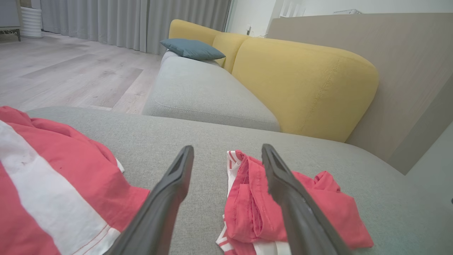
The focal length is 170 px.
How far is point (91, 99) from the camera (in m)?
1.170
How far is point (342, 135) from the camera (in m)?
0.783
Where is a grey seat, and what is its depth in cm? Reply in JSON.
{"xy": [408, 222], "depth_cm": 31.5}
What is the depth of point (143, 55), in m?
2.959
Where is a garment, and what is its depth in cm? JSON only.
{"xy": [71, 203], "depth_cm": 15.6}
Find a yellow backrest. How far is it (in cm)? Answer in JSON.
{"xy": [310, 80], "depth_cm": 68.7}
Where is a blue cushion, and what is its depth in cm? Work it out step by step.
Location: (191, 49)
Edge pixels: (160, 41), (224, 56)
Span in pixels = √((224 − 160)² + (56 − 41)²) = 66 px
Physical span ≈ 66.3 cm
Depth = focal length × physical span ÷ span in pixels = 170 × 66.3 ÷ 66 = 170.8 cm
